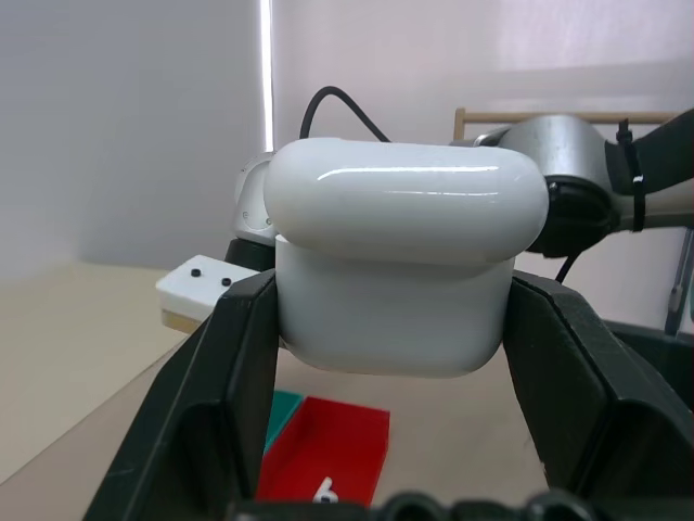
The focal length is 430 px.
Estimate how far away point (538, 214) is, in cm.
7.4
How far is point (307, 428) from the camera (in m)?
0.345
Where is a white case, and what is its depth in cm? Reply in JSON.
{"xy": [402, 254], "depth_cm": 7.9}
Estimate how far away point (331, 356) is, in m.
0.093
